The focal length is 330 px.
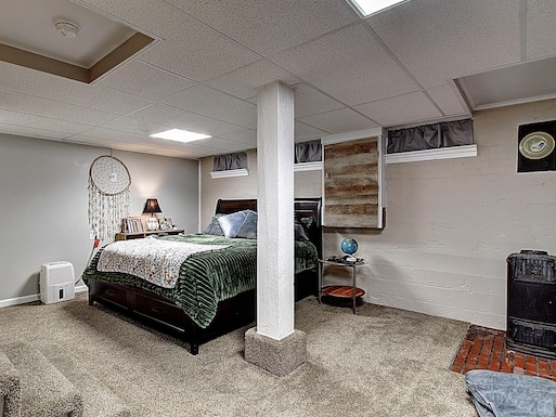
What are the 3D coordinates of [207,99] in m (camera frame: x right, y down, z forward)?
(-0.62, -0.96, 2.86)

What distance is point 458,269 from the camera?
374 cm

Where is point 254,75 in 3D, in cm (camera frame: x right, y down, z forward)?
(-18, -96, 237)

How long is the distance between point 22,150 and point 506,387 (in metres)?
5.59

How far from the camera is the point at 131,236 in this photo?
510cm

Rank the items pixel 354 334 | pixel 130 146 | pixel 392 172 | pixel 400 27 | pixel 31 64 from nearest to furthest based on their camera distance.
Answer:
pixel 400 27, pixel 31 64, pixel 354 334, pixel 392 172, pixel 130 146

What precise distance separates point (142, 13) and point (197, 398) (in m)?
2.31

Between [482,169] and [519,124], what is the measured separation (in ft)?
1.73

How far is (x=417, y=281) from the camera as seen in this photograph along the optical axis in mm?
4016

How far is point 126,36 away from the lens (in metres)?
2.06

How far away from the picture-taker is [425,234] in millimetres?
3968

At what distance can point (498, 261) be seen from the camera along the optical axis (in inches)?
138

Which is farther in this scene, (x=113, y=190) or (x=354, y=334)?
(x=113, y=190)

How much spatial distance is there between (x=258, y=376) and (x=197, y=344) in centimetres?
68

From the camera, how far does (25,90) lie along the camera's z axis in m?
2.59

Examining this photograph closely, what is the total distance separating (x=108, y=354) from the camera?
9.02ft

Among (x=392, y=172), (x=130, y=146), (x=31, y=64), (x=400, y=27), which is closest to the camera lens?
(x=400, y=27)

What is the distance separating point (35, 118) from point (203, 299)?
8.76 ft

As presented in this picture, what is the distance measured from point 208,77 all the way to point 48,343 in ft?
9.18

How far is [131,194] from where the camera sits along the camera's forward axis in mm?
5370

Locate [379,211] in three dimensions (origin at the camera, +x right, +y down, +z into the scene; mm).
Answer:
(1233, 41, 4066)

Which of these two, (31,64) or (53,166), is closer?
(31,64)

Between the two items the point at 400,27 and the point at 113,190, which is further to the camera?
the point at 113,190
